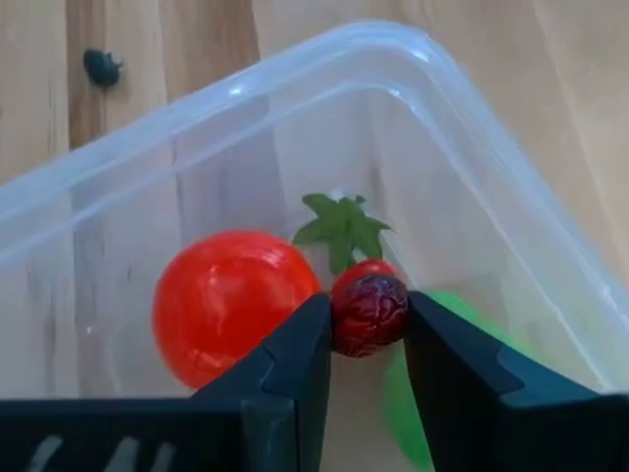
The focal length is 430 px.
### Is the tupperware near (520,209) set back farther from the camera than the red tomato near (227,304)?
Yes

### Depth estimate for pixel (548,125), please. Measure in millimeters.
188 millimeters

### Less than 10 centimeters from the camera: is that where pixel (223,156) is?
No

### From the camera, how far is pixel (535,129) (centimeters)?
18.8 centimeters

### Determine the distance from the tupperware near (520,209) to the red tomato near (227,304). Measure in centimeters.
13.0 centimeters

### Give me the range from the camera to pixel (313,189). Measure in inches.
7.1 inches

